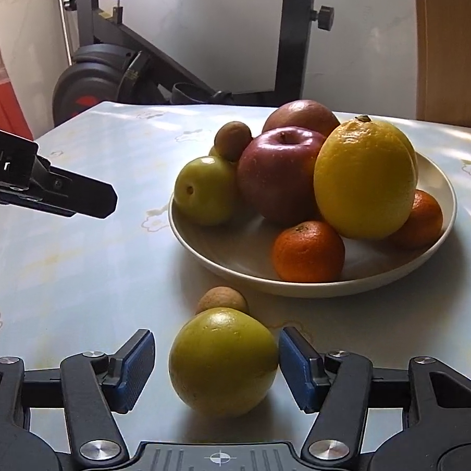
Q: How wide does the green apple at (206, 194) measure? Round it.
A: About 4cm.
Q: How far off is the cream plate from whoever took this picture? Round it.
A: About 25cm.
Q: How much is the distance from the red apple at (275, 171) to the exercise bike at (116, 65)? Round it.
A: About 89cm.
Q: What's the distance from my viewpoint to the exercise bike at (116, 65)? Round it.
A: About 93cm.
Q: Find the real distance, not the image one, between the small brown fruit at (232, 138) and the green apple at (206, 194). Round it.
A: About 4cm.
